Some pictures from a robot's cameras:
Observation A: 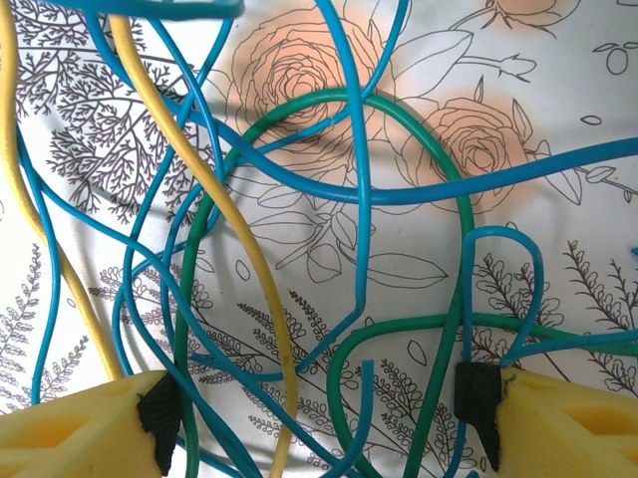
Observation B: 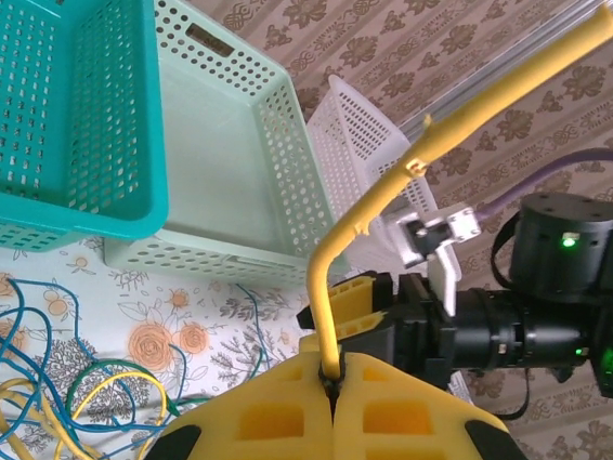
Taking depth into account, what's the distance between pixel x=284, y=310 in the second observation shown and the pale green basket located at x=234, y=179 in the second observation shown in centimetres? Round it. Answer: 18
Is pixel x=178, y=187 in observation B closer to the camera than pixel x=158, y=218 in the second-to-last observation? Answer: nope
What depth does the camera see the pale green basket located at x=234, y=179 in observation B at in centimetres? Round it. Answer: 54
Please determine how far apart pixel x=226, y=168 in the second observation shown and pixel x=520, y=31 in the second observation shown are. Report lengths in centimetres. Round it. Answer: 63
